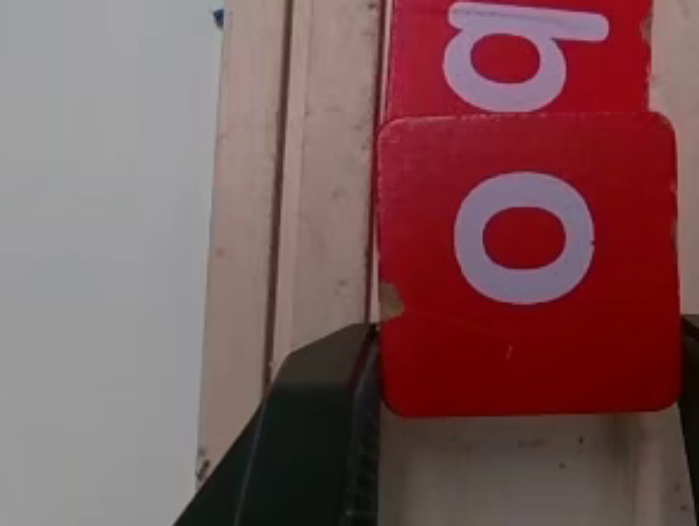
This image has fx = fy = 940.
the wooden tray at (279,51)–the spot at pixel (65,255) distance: 41 mm
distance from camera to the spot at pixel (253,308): 116 mm
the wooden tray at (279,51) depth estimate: 121 mm
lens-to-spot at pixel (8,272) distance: 133 mm
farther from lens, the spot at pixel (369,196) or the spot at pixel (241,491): the spot at pixel (369,196)
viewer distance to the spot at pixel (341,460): 71 mm
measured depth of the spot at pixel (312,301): 115 mm
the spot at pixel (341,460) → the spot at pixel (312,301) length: 46 mm
